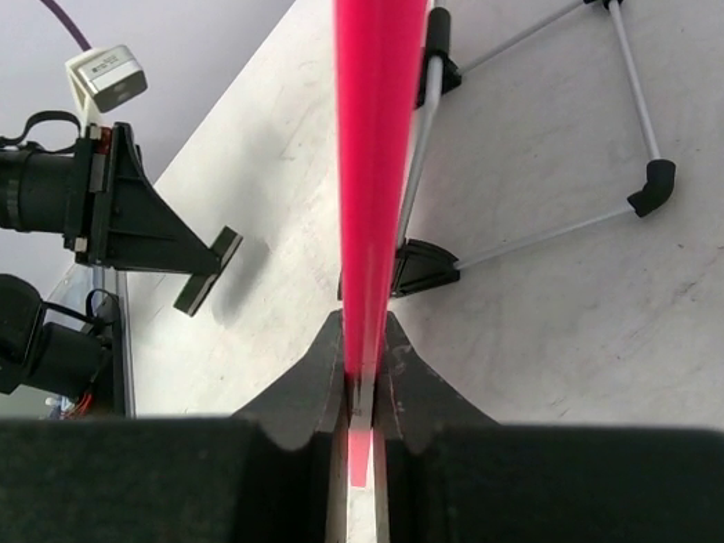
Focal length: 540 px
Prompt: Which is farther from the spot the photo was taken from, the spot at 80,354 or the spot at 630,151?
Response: The spot at 80,354.

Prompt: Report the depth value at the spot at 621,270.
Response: 8.9 inches.

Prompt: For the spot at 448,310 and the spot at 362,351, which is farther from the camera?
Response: The spot at 448,310.

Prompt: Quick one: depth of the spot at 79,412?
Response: 20.2 inches.

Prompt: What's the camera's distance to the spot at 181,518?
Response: 1.2 inches.

